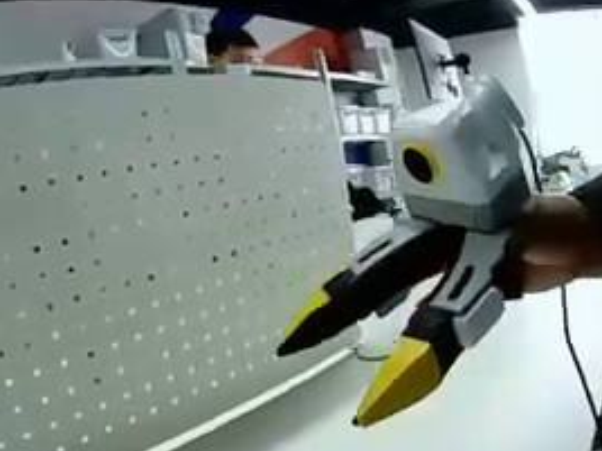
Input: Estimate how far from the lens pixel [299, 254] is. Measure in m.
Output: approx. 0.576 metres
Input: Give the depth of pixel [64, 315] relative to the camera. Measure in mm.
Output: approx. 356 millimetres
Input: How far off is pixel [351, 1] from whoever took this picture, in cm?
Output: approx. 446.9 centimetres
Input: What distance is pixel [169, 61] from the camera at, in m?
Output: approx. 2.712 metres
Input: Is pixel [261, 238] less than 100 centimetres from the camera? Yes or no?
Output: yes
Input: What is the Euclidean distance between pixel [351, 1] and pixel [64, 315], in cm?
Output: approx. 480.6 centimetres
